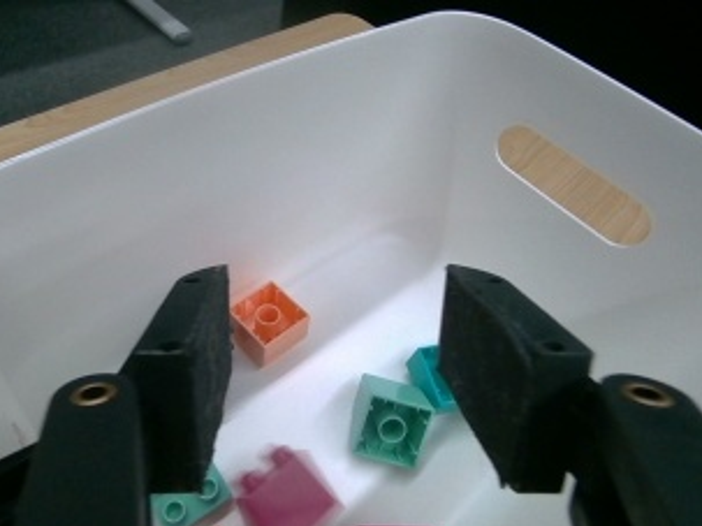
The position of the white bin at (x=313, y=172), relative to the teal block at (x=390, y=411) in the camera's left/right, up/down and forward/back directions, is 3.6 centimetres to the left, 11.5 centimetres up and 0.8 centimetres forward.
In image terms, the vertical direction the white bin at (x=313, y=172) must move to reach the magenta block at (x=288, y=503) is down.
